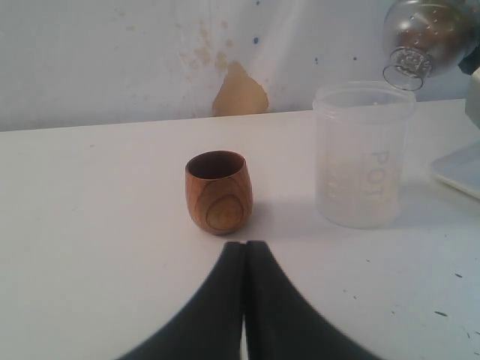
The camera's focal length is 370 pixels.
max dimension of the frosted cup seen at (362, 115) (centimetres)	16.1
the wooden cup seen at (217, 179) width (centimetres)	6.9
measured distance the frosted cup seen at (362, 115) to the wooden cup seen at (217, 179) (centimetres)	15.2
